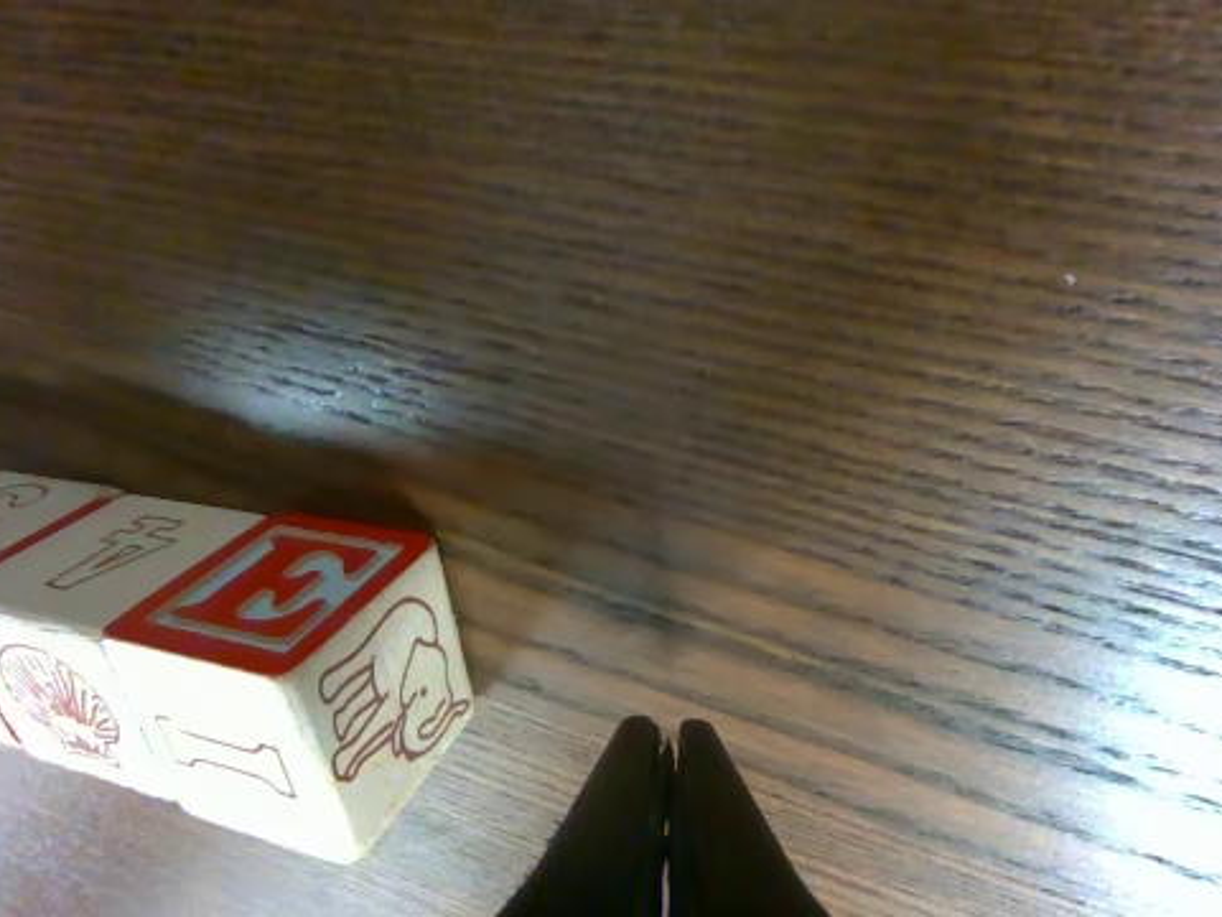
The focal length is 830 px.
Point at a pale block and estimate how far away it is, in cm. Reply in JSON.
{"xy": [288, 663], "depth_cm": 9.2}
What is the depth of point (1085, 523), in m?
0.081
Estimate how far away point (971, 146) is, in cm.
7.1
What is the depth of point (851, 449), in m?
0.087
